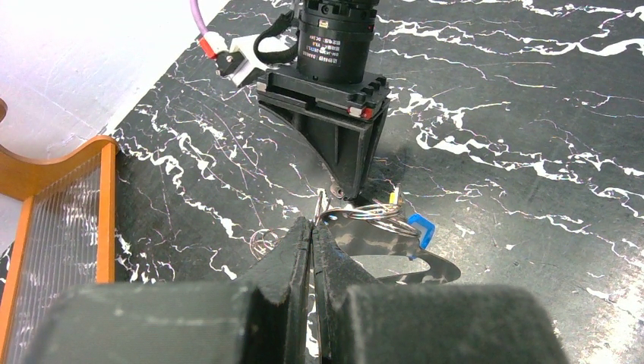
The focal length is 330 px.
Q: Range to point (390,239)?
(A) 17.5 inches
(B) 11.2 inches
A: (B)
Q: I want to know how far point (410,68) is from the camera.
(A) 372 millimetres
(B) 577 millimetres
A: (A)
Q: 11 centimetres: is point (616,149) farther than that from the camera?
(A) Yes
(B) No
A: (A)
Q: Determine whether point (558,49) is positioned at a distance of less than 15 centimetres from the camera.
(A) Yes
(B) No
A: (B)
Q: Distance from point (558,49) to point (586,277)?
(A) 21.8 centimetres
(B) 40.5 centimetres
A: (A)
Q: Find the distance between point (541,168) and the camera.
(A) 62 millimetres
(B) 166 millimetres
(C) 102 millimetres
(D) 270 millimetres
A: (D)
